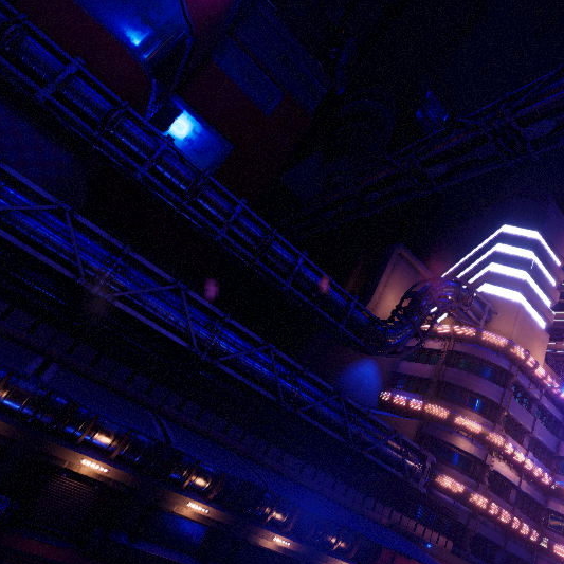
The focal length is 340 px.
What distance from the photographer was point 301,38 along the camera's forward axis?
5139 cm

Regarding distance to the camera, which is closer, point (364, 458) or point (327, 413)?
point (327, 413)

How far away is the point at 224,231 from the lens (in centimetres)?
1893

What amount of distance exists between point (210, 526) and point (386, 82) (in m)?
59.0

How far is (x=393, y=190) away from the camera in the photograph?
2331 centimetres

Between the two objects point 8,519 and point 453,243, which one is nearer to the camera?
point 8,519

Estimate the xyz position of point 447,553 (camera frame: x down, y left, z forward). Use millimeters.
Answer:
(18278, -11075, 22662)

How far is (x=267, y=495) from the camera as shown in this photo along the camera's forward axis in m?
17.2

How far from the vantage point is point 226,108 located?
30.6 metres

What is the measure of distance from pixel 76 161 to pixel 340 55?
30.8m

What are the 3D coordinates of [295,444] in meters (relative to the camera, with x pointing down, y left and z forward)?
(8.78, -0.73, 18.11)

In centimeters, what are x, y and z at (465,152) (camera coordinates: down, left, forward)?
(-686, -975, 1833)

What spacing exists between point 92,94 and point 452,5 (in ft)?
184

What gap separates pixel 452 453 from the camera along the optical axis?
2682 cm

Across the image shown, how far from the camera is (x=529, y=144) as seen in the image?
15901 millimetres

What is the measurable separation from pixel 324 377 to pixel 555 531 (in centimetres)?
2331

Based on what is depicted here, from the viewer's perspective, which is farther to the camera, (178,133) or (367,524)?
(178,133)

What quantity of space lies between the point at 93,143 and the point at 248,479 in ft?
55.6

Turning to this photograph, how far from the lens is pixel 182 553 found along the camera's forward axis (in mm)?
15153

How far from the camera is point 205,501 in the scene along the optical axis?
51.6 feet

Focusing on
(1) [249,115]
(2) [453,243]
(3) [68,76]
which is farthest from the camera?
(2) [453,243]

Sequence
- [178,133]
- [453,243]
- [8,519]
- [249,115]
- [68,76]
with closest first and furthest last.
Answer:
[8,519] < [68,76] < [178,133] < [249,115] < [453,243]

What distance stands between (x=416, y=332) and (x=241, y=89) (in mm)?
26849
